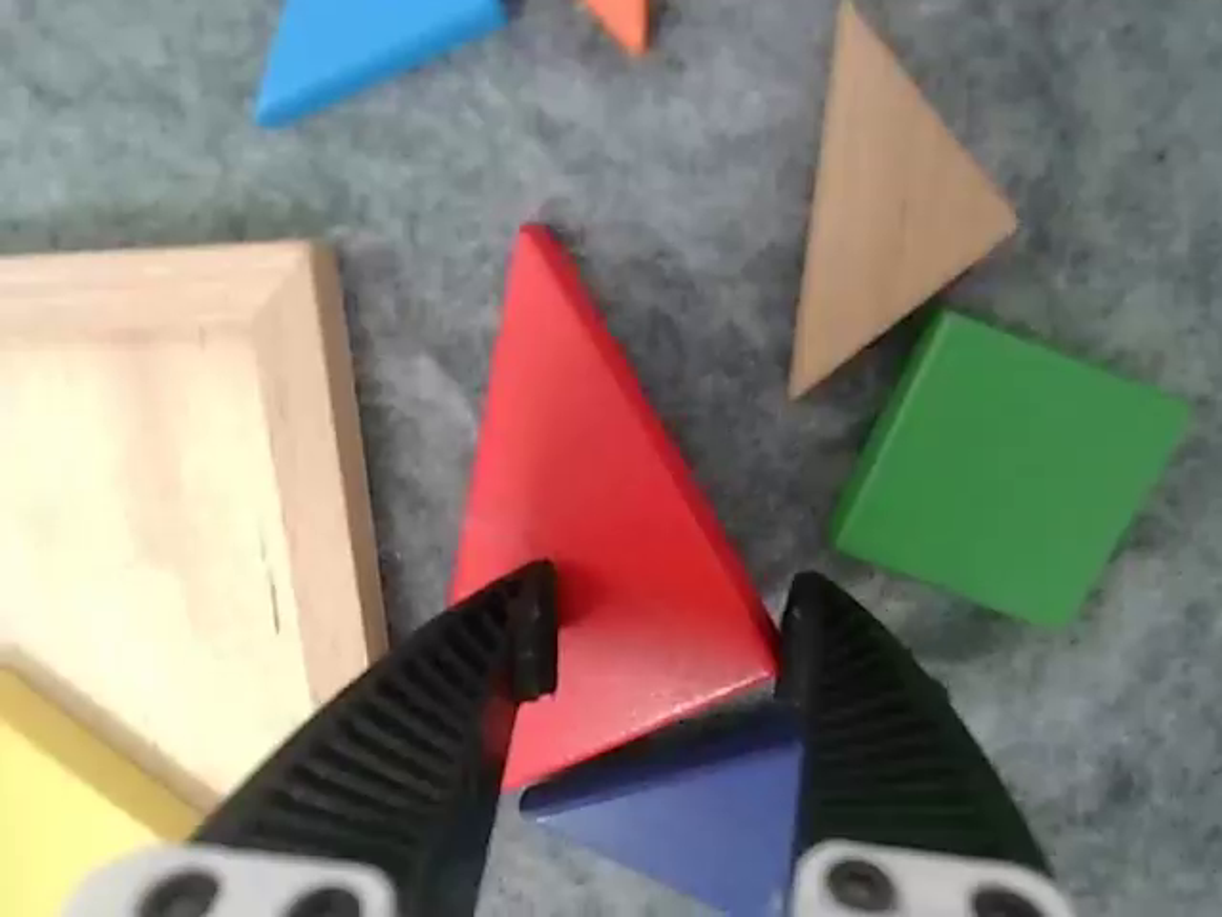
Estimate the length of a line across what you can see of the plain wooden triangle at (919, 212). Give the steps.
Actual size ≈ 2.5 cm
Edges: (811, 198), (1014, 225)
Apparent size = √((1014 - 811)² + (225 - 198)²) = 205 px
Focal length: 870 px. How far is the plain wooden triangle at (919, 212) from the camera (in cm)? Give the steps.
Distance from the camera = focal length · actual size / apparent size = 870 · 2.5 / 205 = 10.6 cm
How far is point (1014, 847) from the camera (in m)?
0.08
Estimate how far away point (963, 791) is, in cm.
8.6
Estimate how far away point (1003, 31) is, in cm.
10.9
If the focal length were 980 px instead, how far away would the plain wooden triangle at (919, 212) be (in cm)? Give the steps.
Distance from the camera = focal length · actual size / apparent size = 980 · 2.5 / 205 = 12.0 cm
